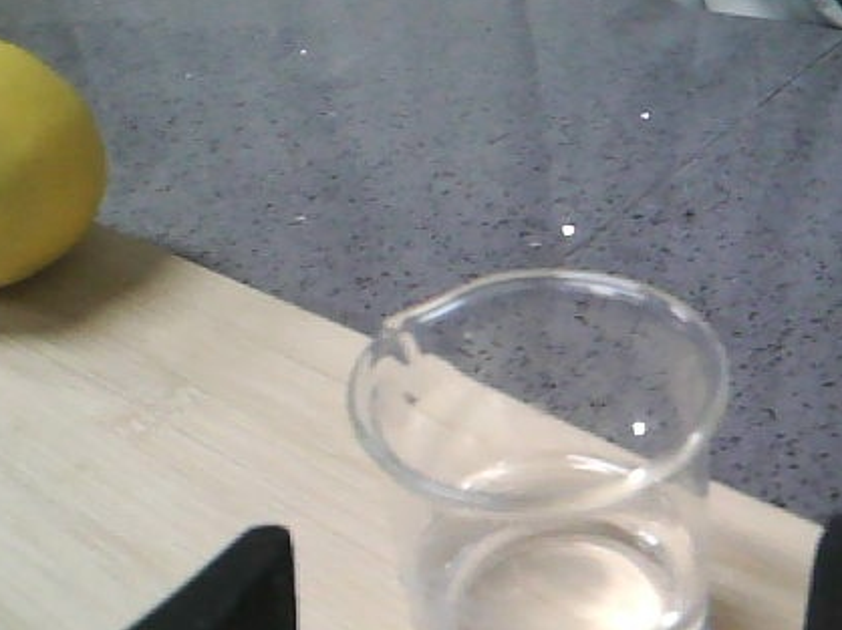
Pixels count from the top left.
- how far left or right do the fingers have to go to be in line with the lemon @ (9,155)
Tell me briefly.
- About 126 millimeters to the left, I think.
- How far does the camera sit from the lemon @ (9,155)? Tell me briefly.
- That's 228 millimeters.
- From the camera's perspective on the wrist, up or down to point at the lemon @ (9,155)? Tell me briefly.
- Camera frame says up.
